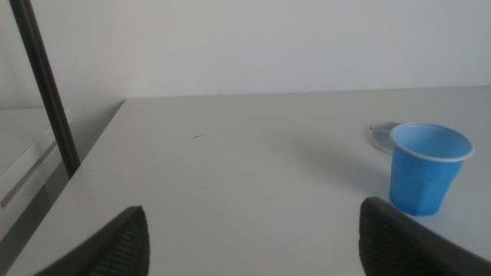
Input: Please tell me how long the cup is. Tell me briefly.
Output: The length of the cup is about 92 mm.
Input: Who's farther from the camera here, the mat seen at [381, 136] or the cup? Use a full sentence.
Output: For the mat versus the cup, the deeper object is the mat.
